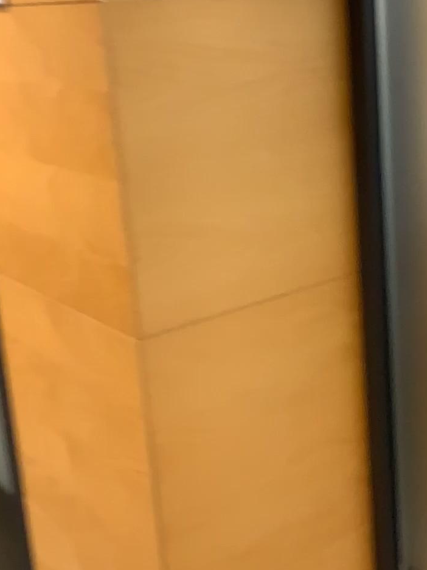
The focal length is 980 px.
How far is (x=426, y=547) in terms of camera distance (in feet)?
6.01

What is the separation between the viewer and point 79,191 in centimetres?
165

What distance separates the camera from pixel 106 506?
1823mm

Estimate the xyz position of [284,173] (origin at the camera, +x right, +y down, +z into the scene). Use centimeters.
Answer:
(12, -18, 158)

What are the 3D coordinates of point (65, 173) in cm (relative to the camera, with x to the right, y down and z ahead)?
(-24, -19, 164)

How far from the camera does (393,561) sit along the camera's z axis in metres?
1.91

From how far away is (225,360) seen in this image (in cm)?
160

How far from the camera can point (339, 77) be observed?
160 cm

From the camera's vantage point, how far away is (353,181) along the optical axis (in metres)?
1.65

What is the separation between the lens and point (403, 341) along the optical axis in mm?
1728

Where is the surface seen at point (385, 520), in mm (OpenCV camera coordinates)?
(329, 449, 1884)

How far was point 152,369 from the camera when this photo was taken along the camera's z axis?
5.11ft
